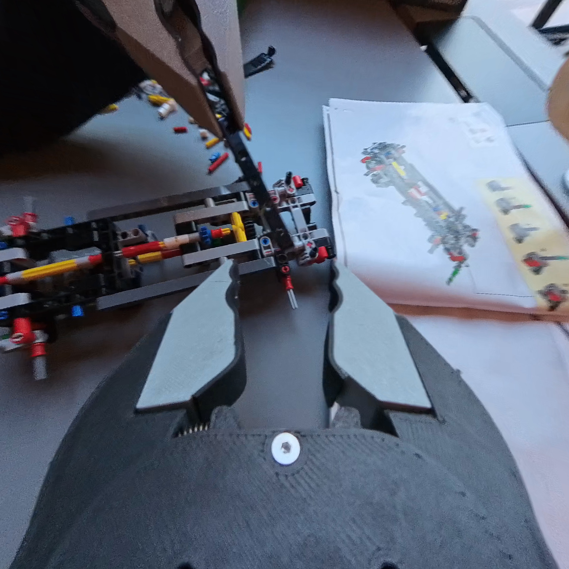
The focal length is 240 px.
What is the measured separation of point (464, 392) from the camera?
65mm

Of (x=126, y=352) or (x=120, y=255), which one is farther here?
(x=126, y=352)

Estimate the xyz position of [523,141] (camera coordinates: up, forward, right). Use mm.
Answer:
(159, 266, 267)

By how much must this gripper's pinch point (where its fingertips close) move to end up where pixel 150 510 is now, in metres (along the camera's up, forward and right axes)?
(-0.053, -0.111, -0.023)

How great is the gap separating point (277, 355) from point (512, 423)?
0.518ft

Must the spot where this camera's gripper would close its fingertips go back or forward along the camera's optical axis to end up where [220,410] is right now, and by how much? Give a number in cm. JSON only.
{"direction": "back", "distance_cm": 9.3}

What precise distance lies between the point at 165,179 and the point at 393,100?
0.961 ft

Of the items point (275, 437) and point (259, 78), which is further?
point (259, 78)

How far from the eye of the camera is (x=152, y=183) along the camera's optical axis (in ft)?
0.828

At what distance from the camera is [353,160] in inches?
9.55

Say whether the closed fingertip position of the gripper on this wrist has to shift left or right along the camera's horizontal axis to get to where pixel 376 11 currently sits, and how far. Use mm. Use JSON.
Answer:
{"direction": "right", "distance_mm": 152}

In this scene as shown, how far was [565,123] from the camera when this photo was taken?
0.610 ft

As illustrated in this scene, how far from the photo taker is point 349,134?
0.264 m

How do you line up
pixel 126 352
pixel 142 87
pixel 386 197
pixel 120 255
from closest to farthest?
pixel 120 255 < pixel 126 352 < pixel 386 197 < pixel 142 87

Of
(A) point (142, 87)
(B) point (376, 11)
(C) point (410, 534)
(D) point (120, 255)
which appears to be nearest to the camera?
(C) point (410, 534)

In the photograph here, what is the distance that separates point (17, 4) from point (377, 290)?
13.92 inches

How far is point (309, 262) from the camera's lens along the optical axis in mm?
185

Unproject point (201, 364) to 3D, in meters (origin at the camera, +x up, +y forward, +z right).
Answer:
(-0.024, 0.072, -0.025)

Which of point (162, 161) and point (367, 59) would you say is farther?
point (367, 59)

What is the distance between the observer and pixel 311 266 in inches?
8.24

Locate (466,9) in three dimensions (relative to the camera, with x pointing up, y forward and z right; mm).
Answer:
(453, 393, 299)

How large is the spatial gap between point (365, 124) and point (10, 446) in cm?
41.8

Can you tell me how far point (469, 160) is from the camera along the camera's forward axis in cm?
24.4

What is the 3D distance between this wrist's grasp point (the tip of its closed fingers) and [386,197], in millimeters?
131

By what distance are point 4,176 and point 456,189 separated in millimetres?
470

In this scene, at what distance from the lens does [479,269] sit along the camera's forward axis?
181 millimetres

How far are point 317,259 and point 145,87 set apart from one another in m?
0.338
